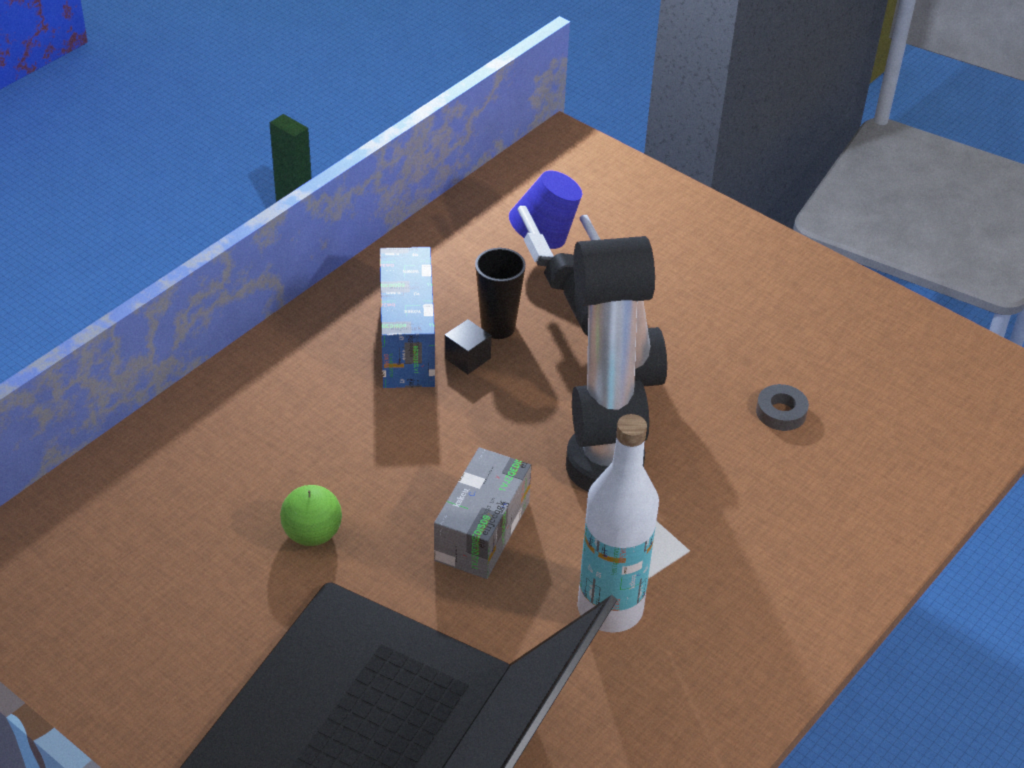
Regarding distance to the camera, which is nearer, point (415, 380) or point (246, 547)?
point (246, 547)

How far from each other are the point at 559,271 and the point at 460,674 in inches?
22.70

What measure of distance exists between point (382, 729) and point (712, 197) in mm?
1026

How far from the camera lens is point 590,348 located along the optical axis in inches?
77.21

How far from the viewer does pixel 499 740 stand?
1.638 metres

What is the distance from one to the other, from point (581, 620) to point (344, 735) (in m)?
0.289

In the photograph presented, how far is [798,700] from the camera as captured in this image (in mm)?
1856

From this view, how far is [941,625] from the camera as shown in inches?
119.65

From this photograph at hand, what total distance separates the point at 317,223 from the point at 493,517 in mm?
537

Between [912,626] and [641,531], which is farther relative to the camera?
[912,626]

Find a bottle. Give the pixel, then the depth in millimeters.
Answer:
(620, 531), 1788 millimeters

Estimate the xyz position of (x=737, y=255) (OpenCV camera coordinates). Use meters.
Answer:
(0.318, -0.181, 2.384)

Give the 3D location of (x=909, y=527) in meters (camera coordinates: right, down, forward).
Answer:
(0.479, 0.173, 2.037)

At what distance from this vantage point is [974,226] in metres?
3.116

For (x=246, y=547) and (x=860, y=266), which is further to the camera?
(x=860, y=266)

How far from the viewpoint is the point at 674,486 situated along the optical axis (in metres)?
2.072

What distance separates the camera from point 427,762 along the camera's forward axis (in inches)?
69.74

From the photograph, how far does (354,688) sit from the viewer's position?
183.3 centimetres

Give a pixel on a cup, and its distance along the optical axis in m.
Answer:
(499,290), 2.174 m
